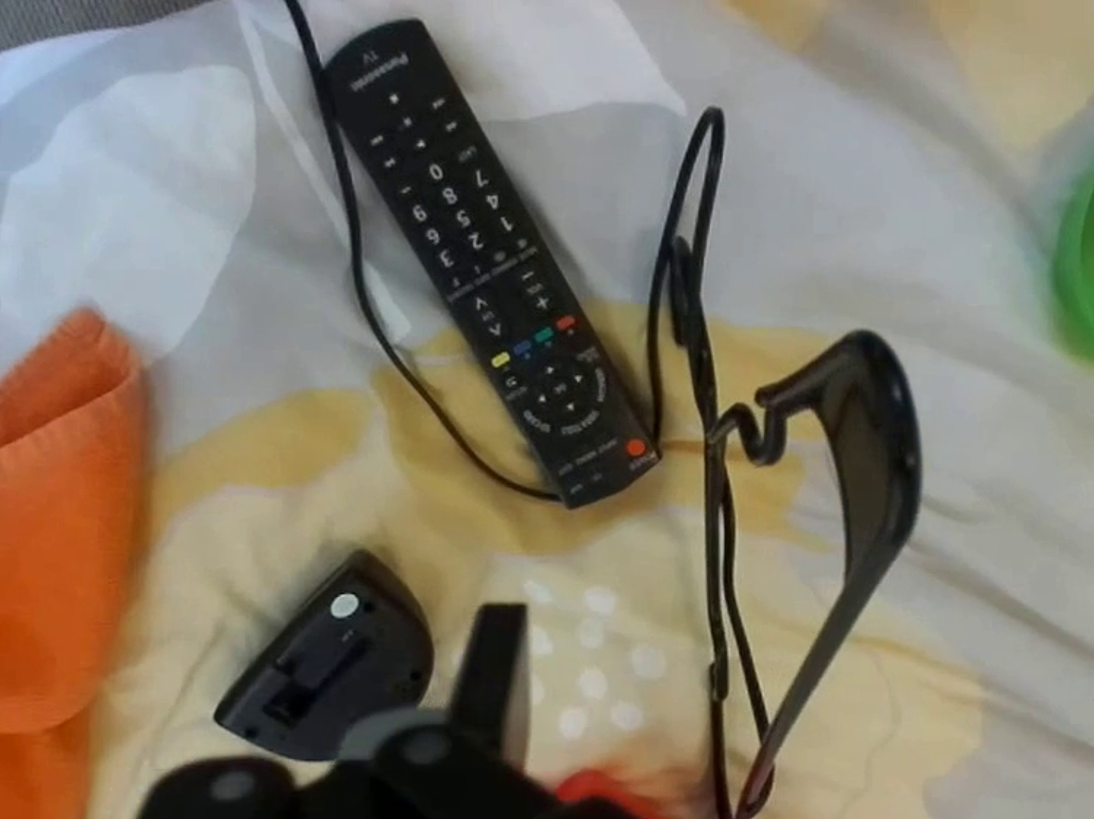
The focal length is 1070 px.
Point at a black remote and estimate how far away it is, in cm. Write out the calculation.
Pixel: (405, 118)
Edges: (439, 291), (540, 234)
Size in the image = √((540 − 439)² + (291 − 234)²) = 116 px
Physical size ≈ 4.8 cm
Depth = focal length × physical size / size in the image = 1070 × 4.8 / 116 = 44.3 cm
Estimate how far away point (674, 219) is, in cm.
45.5
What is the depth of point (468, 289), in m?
0.452
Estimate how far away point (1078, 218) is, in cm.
44.1
